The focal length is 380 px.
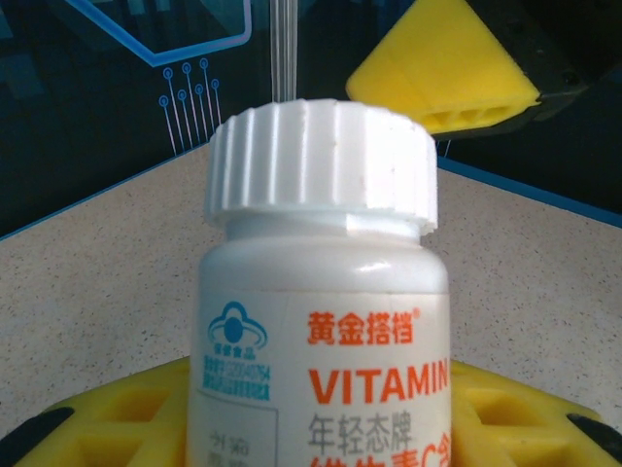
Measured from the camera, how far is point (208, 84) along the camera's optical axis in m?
0.666

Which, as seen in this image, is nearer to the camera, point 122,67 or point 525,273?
point 525,273

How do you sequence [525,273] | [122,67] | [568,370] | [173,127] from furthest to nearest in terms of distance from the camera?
[173,127] > [122,67] > [525,273] > [568,370]

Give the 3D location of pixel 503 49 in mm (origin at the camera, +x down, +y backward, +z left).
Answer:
(-63, -129, -67)

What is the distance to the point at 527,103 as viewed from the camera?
0.127 metres

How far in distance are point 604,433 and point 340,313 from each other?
4.4 cm

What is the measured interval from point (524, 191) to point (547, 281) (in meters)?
0.215

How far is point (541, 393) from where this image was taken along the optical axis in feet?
0.212

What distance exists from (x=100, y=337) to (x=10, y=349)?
0.078 meters

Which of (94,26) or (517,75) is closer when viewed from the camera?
(517,75)

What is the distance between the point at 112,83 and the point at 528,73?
1.844 feet

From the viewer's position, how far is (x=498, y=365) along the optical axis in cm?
35.1

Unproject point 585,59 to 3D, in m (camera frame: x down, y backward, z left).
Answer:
(-0.058, -0.126, -0.093)

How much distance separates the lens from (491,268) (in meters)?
0.453

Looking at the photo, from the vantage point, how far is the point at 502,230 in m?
0.512

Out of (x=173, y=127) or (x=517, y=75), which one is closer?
(x=517, y=75)

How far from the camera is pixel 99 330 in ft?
1.205

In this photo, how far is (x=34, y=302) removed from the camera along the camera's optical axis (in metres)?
0.391

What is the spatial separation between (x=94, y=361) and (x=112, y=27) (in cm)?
43.1

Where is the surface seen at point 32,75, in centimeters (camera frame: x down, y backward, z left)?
(-19.1, -45.3, 33.7)

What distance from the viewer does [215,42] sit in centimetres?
64.4

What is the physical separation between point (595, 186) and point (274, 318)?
682 mm

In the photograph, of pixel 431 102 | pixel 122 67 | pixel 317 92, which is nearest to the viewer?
pixel 431 102
